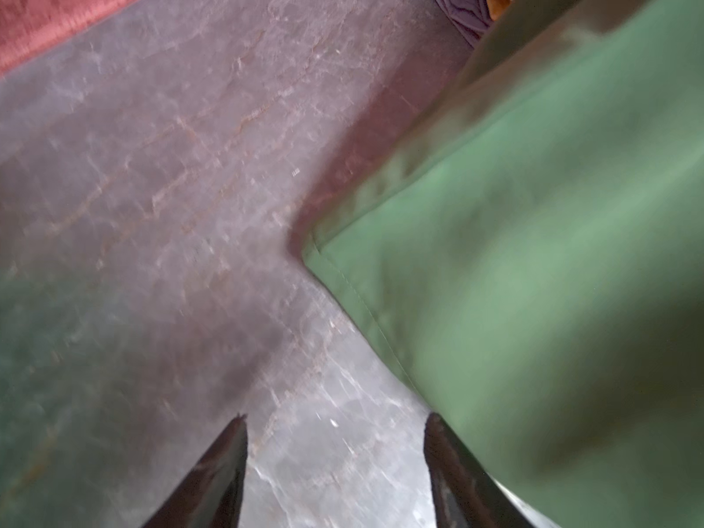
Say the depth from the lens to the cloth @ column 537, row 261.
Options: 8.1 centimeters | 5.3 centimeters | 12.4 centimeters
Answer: 12.4 centimeters
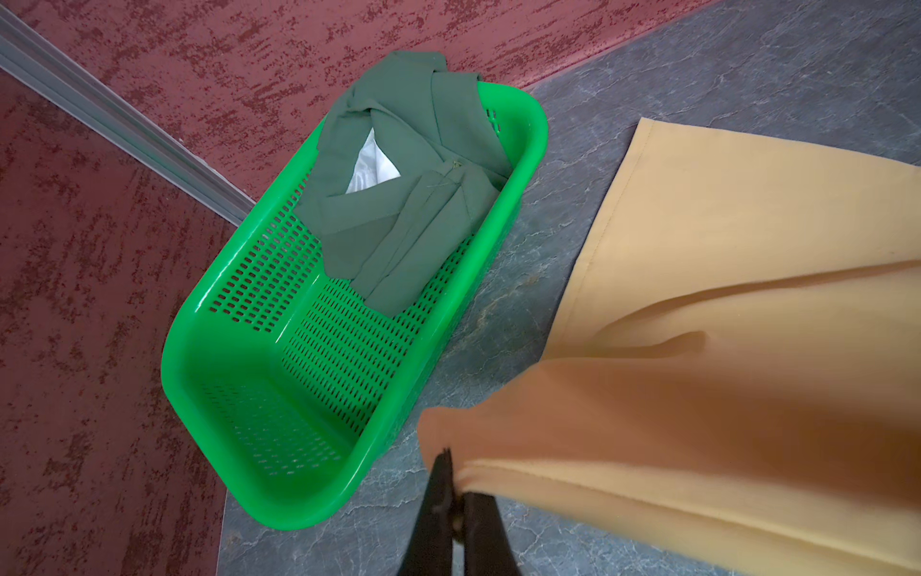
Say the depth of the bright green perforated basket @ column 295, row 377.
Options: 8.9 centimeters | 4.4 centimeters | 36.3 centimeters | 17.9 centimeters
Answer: 36.3 centimeters
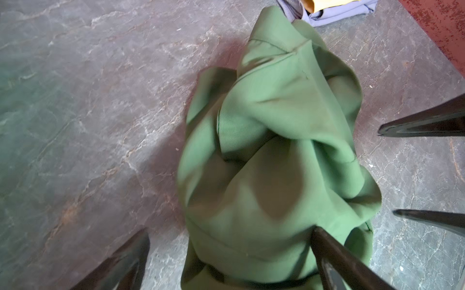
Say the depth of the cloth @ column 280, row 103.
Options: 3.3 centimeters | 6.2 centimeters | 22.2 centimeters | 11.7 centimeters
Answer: 11.7 centimeters
